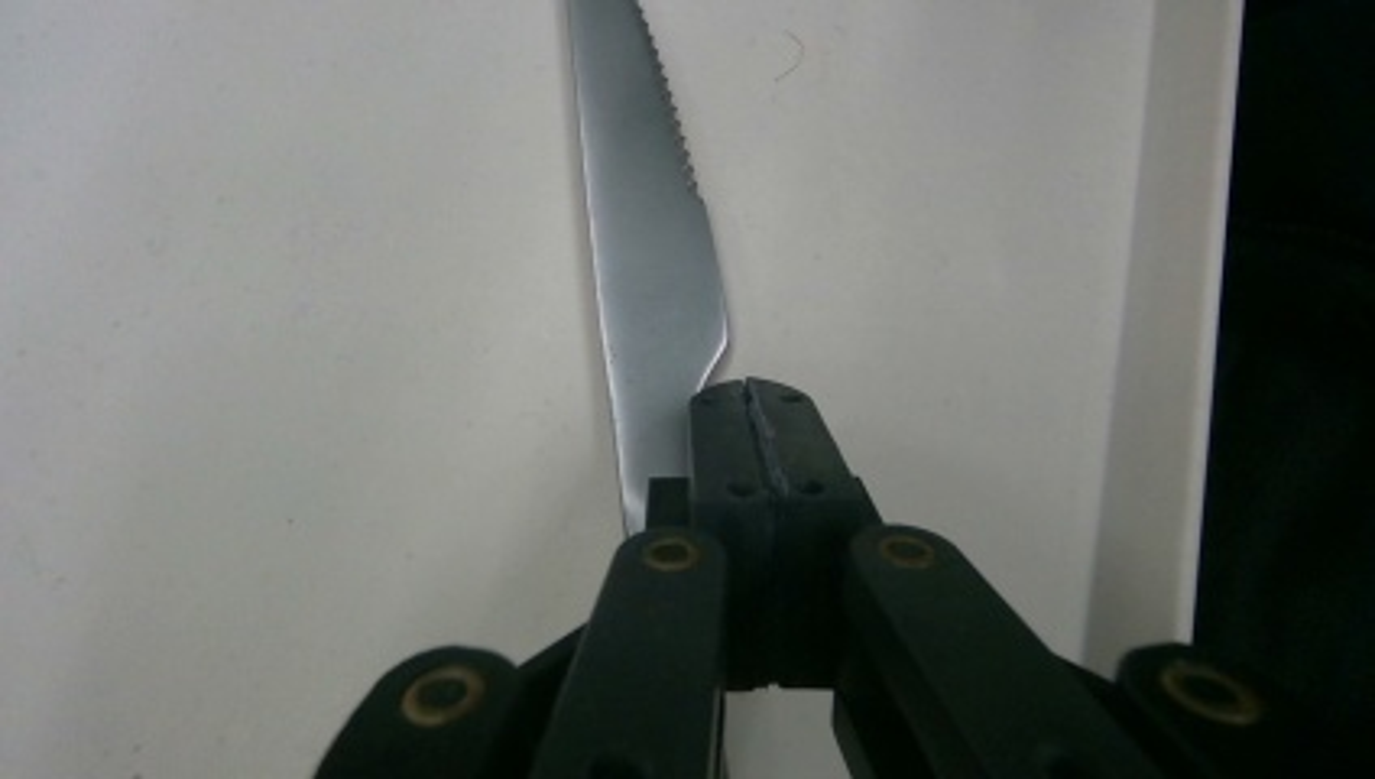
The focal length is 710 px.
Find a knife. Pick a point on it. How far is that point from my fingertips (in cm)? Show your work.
Where the fingertips would meet: at (747, 436), depth ≈ 11.4 cm
Knife: at (659, 300), depth ≈ 12.2 cm
Forward = object depth − fingertip depth = 12.2 − 11.4 = 0.8 cm
Right of the fingertips ≈ -1.4 cm
Down from the fingertips ≈ -2.3 cm
Distance = √(forward² + right² + down²) = √(0.8² + (-1.4)² + (-2.3)²) = 2.8 cm
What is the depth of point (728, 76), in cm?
13.4
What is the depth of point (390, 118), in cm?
12.6
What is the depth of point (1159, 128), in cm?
13.6
